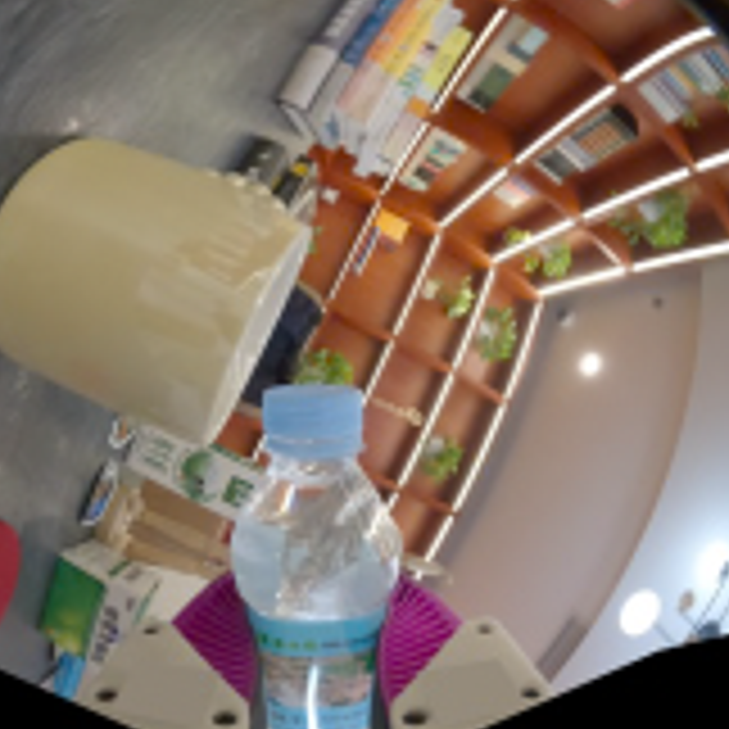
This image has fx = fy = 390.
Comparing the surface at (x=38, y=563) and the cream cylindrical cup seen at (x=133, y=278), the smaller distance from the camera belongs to the cream cylindrical cup seen at (x=133, y=278).
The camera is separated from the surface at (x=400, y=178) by 2.30 m.
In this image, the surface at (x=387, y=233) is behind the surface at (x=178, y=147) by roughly 2.26 m.
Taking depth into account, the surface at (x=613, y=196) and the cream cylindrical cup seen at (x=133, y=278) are 1.94 m apart.
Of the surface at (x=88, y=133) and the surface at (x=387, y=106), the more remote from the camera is the surface at (x=387, y=106).
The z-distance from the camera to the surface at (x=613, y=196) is 1.39 m.
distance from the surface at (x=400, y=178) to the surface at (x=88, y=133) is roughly 2.49 m
